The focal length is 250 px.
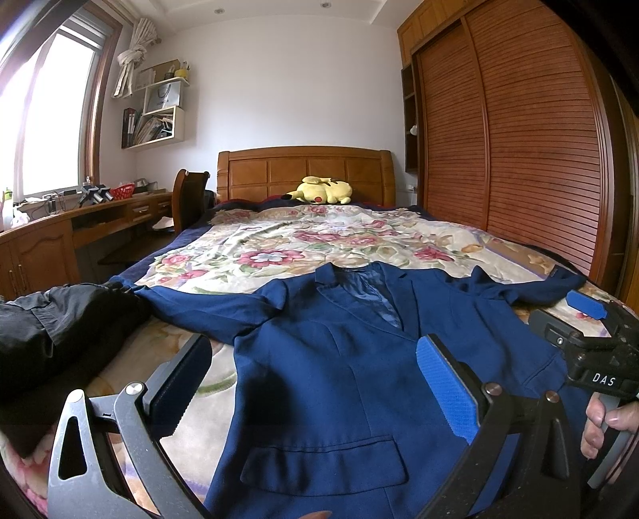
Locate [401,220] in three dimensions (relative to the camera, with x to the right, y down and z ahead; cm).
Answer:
(51.0, -27.6, 134.1)

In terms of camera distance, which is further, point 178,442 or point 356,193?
point 356,193

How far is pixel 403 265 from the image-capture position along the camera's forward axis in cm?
62.8

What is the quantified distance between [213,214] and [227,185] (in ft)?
1.323

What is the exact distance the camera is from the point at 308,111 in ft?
5.523

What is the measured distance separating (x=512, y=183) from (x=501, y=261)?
0.491 meters

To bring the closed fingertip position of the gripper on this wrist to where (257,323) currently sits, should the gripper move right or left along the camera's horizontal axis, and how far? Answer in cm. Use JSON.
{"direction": "left", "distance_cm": 7.6}

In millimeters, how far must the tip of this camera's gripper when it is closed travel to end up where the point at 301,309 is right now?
268

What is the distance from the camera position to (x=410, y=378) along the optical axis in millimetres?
234

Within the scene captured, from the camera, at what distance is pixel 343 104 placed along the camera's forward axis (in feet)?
5.528

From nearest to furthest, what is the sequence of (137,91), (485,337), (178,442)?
(178,442), (485,337), (137,91)

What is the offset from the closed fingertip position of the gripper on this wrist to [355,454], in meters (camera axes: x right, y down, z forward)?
(0.033, 0.111, 0.021)

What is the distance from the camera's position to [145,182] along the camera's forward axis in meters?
1.632

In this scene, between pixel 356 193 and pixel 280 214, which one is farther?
pixel 356 193

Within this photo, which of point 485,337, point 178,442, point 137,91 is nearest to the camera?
point 178,442

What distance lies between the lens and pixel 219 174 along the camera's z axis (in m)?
1.697

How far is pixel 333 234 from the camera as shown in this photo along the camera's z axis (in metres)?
1.031

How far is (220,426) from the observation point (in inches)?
7.46

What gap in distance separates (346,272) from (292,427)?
0.413 m

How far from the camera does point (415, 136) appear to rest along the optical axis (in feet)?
5.419

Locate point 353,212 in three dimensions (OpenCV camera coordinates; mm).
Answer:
(250, -349, 1498)

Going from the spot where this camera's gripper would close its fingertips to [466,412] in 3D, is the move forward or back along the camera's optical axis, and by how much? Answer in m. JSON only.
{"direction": "back", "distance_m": 0.071}

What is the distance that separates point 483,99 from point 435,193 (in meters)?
0.749

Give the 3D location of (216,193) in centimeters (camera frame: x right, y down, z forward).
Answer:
(-75.4, -58.2, 175.9)

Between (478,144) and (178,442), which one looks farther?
(478,144)

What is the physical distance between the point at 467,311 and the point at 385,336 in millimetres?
171

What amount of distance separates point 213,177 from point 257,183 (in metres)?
0.388
